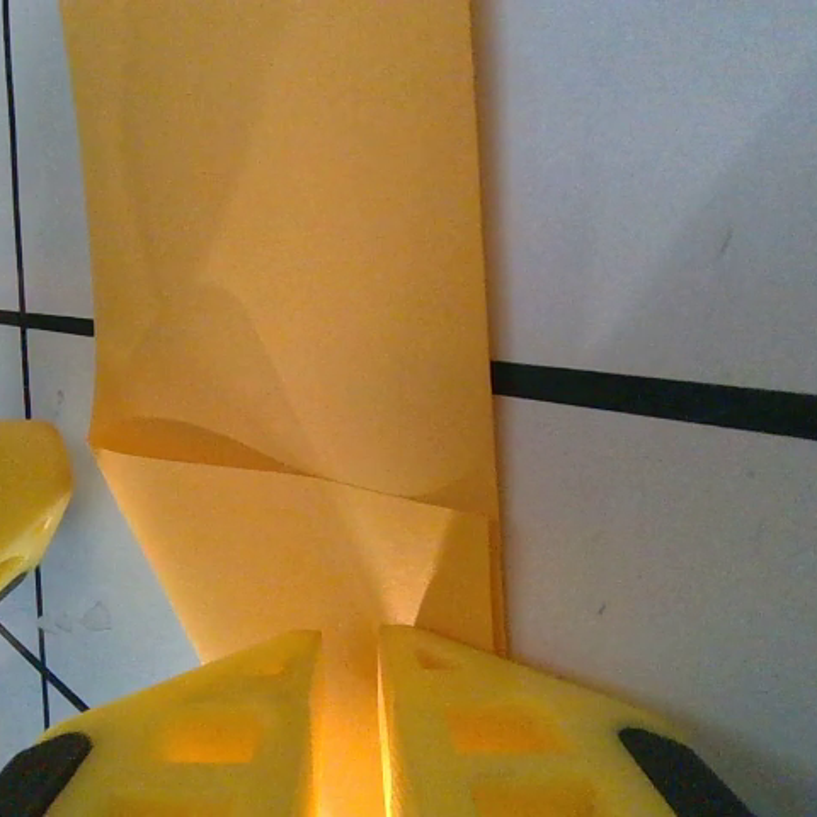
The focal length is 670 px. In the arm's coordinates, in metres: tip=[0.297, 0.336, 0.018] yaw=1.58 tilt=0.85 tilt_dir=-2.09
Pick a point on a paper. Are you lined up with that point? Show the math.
Paper: at (291, 434)
Where the gripper would land if lowered vertically: (377, 650)
Error right in the picture ≈ -0.016 m
Error up in the picture ≈ 0.030 m
Picture right, in the arm's axes = (cos(yaw), sin(yaw)) = (cos(1.58), sin(1.58)) = (-0.009, 1.000)
Picture up, in the arm's axes = (-sin(yaw), cos(yaw)) = (-1.000, -0.009)
Move = error right × picture right + error up × picture up = -0.016 × (-0.009, 1.000) + 0.030 × (-1.000, -0.009) = (-0.030, -0.016) m
Target = tip + move = (0.297, 0.336) + (-0.030, -0.016) = (0.267, 0.320) m
Distance to move = √((-0.030)² + (-0.016)²) = 0.034 m
Lined up (within 0.02 m)? 0.034 ≥ 0.02, so no
